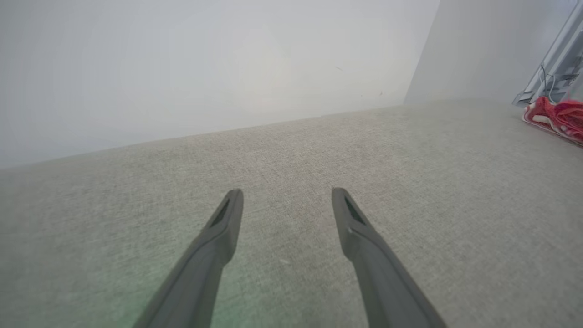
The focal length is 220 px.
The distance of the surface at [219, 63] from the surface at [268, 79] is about 9.1 centimetres.
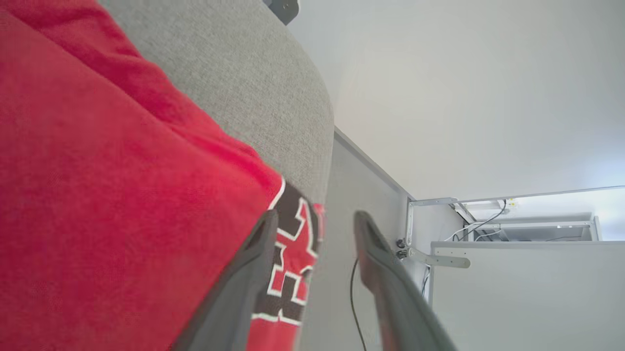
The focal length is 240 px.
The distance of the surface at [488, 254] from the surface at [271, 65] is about 95.1 centimetres.
